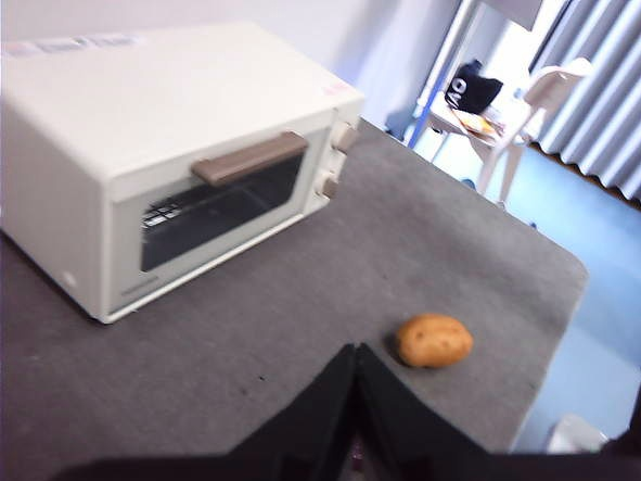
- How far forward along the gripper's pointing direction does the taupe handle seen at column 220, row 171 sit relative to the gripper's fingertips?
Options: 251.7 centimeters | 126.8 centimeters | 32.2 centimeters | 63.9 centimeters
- 32.2 centimeters
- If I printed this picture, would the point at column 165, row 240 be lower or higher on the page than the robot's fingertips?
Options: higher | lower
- higher
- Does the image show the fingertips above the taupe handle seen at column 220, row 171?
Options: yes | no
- no
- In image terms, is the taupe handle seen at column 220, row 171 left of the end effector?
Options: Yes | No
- Yes
